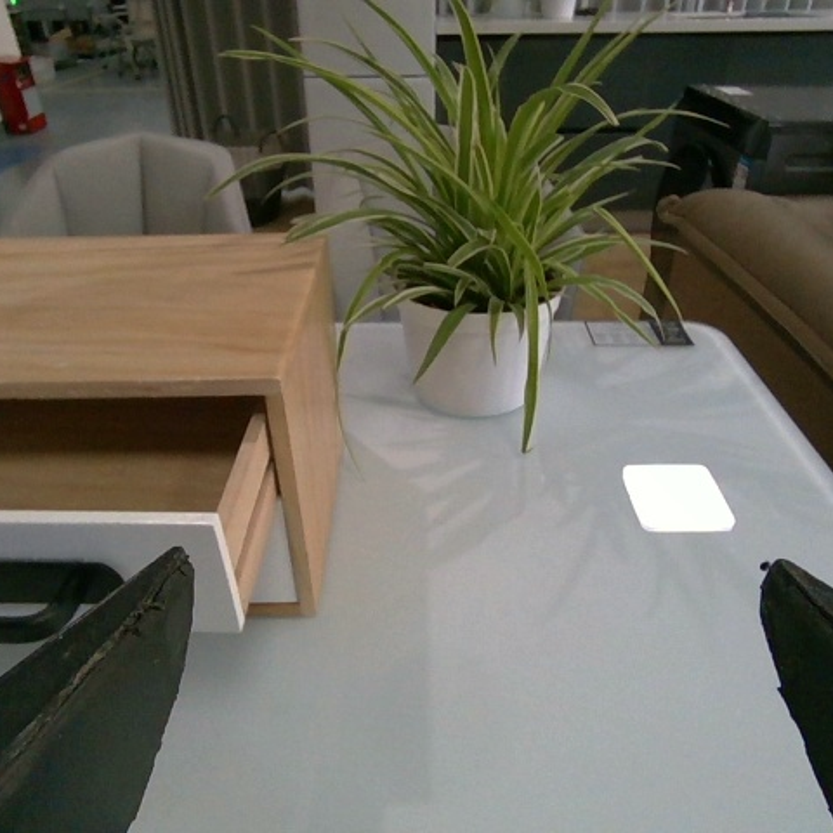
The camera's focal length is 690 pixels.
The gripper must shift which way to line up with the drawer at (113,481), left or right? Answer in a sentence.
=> Measured against the claw, the drawer at (113,481) lies left.
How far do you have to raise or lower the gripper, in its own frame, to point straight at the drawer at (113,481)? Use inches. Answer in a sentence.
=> The gripper's vertical error to the drawer at (113,481), expressed in its own frame, is 7.6 in down.
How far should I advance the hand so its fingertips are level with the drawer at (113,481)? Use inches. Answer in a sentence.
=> Measured along the approach axis, the fingertips are short of the drawer at (113,481) by 11.9 in.
